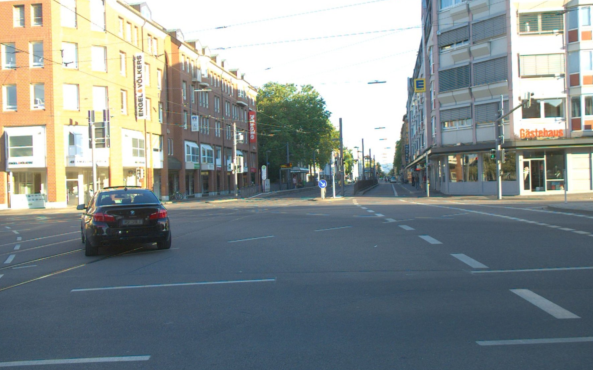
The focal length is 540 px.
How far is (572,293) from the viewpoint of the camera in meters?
6.97

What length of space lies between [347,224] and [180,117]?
153 ft

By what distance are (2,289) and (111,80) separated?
132 feet

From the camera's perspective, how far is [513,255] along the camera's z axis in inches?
393

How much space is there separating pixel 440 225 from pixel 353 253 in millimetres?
5697

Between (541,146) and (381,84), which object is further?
(381,84)

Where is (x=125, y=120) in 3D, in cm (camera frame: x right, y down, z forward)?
(-1527, -552, 4765)

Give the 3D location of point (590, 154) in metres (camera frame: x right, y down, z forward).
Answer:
(21.08, -2.05, 38.48)

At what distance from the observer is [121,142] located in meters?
46.8

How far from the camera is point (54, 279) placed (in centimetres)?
941

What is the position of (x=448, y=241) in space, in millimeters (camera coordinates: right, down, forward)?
(3436, 1208, 12134)

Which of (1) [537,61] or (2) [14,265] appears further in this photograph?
(1) [537,61]

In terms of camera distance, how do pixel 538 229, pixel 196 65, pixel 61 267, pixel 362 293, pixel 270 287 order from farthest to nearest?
1. pixel 196 65
2. pixel 538 229
3. pixel 61 267
4. pixel 270 287
5. pixel 362 293

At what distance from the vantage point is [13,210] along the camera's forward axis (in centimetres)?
4391

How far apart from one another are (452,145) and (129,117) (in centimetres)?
2826

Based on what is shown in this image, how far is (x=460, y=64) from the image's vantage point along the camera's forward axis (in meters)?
41.9

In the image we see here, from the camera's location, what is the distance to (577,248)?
34.4 ft

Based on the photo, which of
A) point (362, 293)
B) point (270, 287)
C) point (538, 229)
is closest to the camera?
point (362, 293)

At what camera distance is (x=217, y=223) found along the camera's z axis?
69.9ft

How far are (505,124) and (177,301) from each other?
36.9 m

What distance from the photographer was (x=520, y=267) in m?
8.82

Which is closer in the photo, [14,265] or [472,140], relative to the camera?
[14,265]

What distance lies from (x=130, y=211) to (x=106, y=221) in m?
0.51
